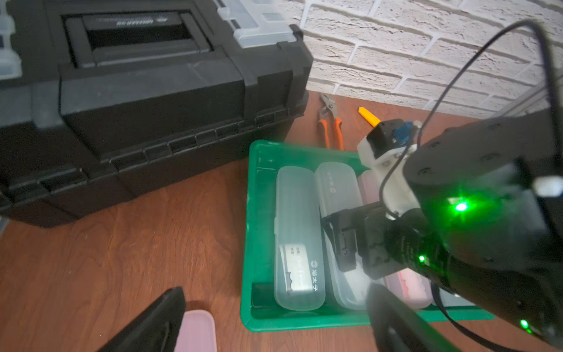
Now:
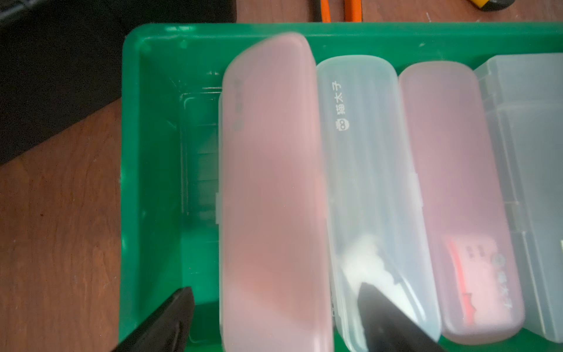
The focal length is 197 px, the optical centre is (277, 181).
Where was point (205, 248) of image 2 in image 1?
[264, 249]
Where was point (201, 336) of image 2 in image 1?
[260, 302]
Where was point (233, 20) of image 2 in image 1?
[285, 139]
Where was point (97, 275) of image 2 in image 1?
[199, 259]
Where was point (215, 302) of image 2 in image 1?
[269, 281]
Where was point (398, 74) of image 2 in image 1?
[361, 172]
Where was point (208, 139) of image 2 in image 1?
[268, 191]
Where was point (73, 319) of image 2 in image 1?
[181, 285]
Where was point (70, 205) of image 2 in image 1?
[189, 216]
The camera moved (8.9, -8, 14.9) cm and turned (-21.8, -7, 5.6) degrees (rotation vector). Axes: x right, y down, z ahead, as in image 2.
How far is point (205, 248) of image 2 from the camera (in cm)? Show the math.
In image 1: (264, 249)
Lens distortion: small
Corrected for the turn = (264, 249) rotated by (21.8, 7, -5.6) degrees = (291, 171)
Shift in x = 291 - 205 = 86 px
Pixels from centre = 291 - 277 = 14 px
Depth = (focal length · move right - pixels from centre · move ahead) / shift = (197 · 8.9 - 14 · 14.9) / 86 = (1753.3 - 208.6) / 86 = 1544.7 / 86 = 18.0 cm
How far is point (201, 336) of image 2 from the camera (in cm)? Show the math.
In image 1: (260, 302)
Lens distortion: small, but non-square pixels can throw off triangulation
Depth by eye ≈ 17.0 cm
